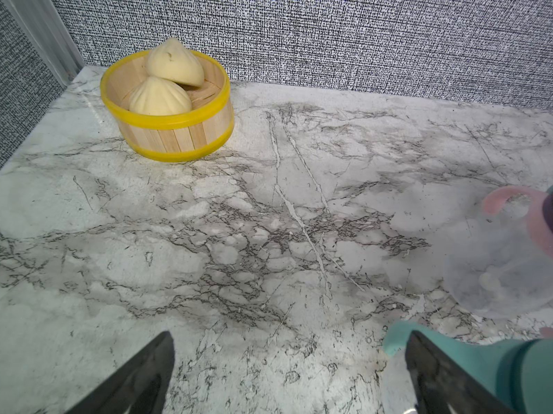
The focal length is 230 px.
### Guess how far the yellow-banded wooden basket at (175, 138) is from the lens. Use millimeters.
Maybe 291 mm.

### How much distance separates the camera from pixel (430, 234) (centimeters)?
Depth: 28.8 cm.

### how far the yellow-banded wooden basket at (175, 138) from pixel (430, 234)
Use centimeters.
roughly 34.0 cm

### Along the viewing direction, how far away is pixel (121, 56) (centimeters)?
Pixel (121, 56) sits about 43.4 cm away.

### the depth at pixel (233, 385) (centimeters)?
I'd estimate 19.6 cm.

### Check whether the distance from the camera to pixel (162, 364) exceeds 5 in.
no

